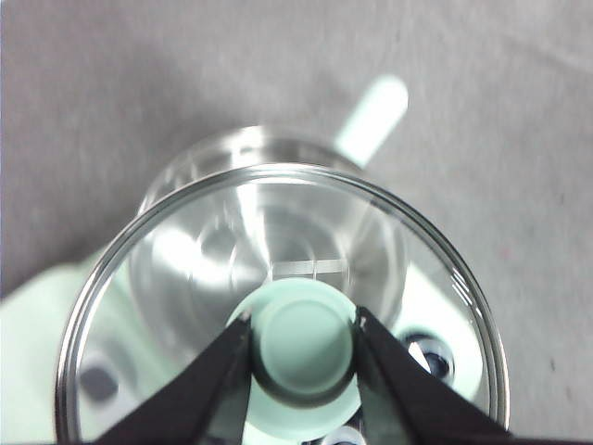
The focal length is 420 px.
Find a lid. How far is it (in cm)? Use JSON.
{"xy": [239, 231], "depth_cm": 18.3}
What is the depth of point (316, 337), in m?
0.11
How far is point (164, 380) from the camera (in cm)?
22.8
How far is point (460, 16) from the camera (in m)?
0.48
